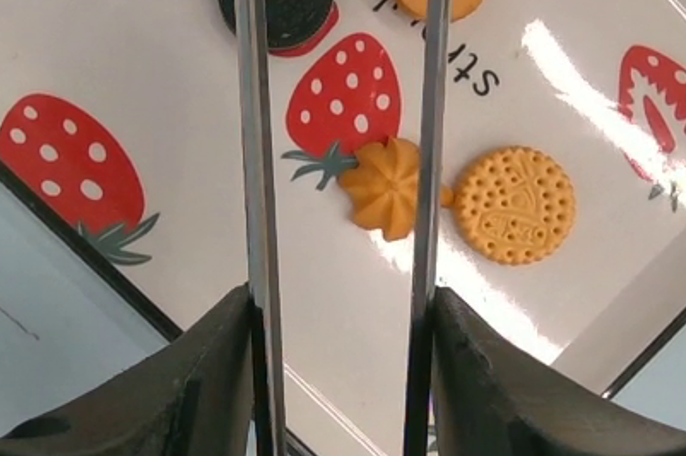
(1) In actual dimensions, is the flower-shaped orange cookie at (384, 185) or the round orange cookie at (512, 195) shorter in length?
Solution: flower-shaped orange cookie
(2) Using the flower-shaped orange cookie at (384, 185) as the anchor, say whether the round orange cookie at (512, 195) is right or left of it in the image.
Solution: right
